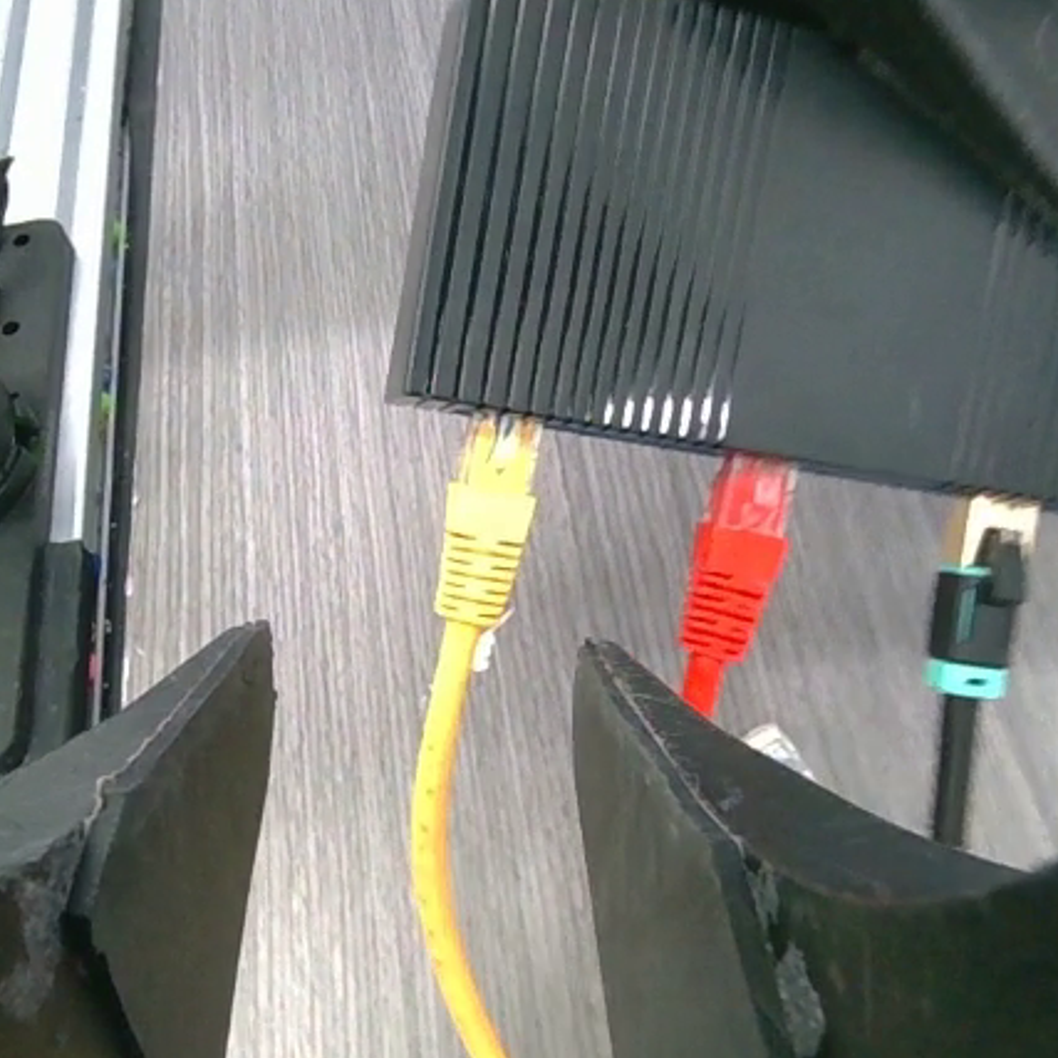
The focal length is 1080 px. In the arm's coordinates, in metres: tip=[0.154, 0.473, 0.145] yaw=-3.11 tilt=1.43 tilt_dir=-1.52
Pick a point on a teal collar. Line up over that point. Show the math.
Teal collar: at (967, 680)
Going straight down, the gripper lands at: (481, 884)
Gap right in the picture ≈ 0.090 m
Gap up in the picture ≈ 0.011 m
Picture right, in the arm's axes = (cos(yaw), sin(yaw)) = (cos(-3.11), sin(-3.11)) = (-1.000, -0.032)
Picture up, in the arm's axes = (-sin(yaw), cos(yaw)) = (0.032, -1.000)
Move = gap right * picture right + gap up * picture up = 0.090 * (-1.000, -0.032) + 0.011 * (0.032, -1.000) = (-0.090, -0.014) m
Goal = tip + move = (0.154, 0.473) + (-0.090, -0.014) = (0.064, 0.459) m
Distance to move = sqrt((-0.090)^2 + (-0.014)^2) = 0.091 m
Lined up to begin with (within 0.02 m)? 0.091 >= 0.02, so no
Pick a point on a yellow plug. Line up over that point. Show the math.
Yellow plug: at (486, 521)
Going straight down, the gripper lands at: (481, 884)
Gap right in the picture ≈ 0.011 m
Gap up in the picture ≈ 0.026 m
Picture right, in the arm's axes = (cos(yaw), sin(yaw)) = (cos(-3.11), sin(-3.11)) = (-1.000, -0.032)
Picture up, in the arm's axes = (-sin(yaw), cos(yaw)) = (0.032, -1.000)
Move = gap right * picture right + gap up * picture up = 0.011 * (-1.000, -0.032) + 0.026 * (0.032, -1.000) = (-0.010, -0.026) m
Goal = tip + move = (0.154, 0.473) + (-0.010, -0.026) = (0.144, 0.447) m
Distance to move = sqrt((-0.010)^2 + (-0.026)^2) = 0.028 m
Lined up to begin with (within 0.02 m)? 0.028 >= 0.02, so no
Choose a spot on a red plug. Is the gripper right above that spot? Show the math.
Red plug: at (737, 561)
Going straight down, the gripper lands at: (481, 884)
Gap right in the picture ≈ 0.051 m
Gap up in the picture ≈ 0.025 m
Picture right, in the arm's axes = (cos(yaw), sin(yaw)) = (cos(-3.11), sin(-3.11)) = (-1.000, -0.032)
Picture up, in the arm's axes = (-sin(yaw), cos(yaw)) = (0.032, -1.000)
Move = gap right * picture right + gap up * picture up = 0.051 * (-1.000, -0.032) + 0.025 * (0.032, -1.000) = (-0.050, -0.027) m
Goal = tip + move = (0.154, 0.473) + (-0.050, -0.027) = (0.104, 0.446) m
Distance to move = sqrt((-0.050)^2 + (-0.027)^2) = 0.057 m
Lined up (within 0.02 m)? 0.057 >= 0.02, so no
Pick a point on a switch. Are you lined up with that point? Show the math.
Switch: at (841, 263)
Going straight down, the gripper lands at: (481, 884)
Gap right in the picture ≈ 0.067 m
Gap up in the picture ≈ 0.058 m
Picture right, in the arm's axes = (cos(yaw), sin(yaw)) = (cos(-3.11), sin(-3.11)) = (-1.000, -0.032)
Picture up, in the arm's axes = (-sin(yaw), cos(yaw)) = (0.032, -1.000)
Move = gap right * picture right + gap up * picture up = 0.067 * (-1.000, -0.032) + 0.058 * (0.032, -1.000) = (-0.065, -0.060) m
Goal = tip + move = (0.154, 0.473) + (-0.065, -0.060) = (0.089, 0.413) m
Distance to move = sqrt((-0.065)^2 + (-0.060)^2) = 0.088 m
Lined up (within 0.02 m)? 0.088 >= 0.02, so no
